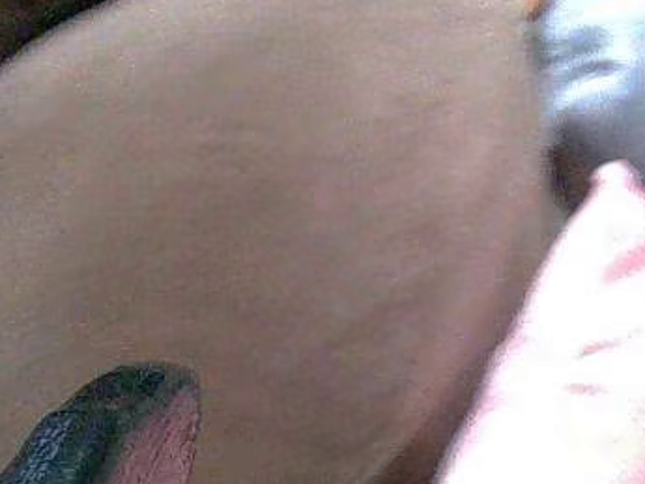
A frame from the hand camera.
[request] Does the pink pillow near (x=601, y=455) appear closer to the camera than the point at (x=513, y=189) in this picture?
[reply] Yes
